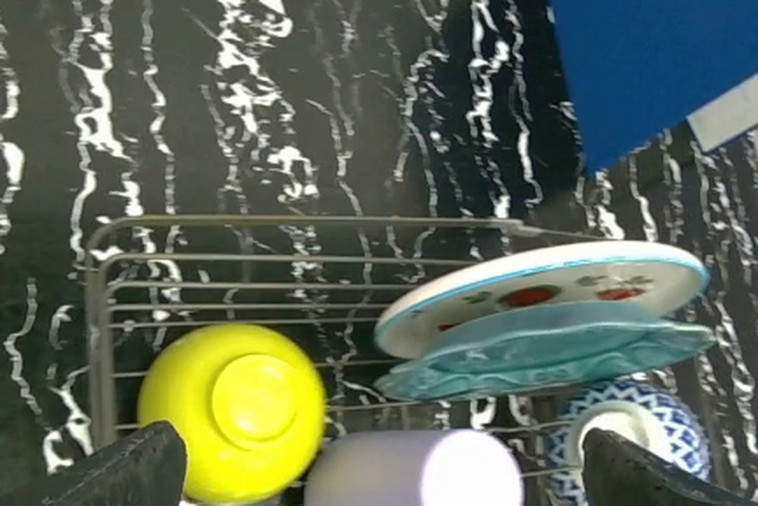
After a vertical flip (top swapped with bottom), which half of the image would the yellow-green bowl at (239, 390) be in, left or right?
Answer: left
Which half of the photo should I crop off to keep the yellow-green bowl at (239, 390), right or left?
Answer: right
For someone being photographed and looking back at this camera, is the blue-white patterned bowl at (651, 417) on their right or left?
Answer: left
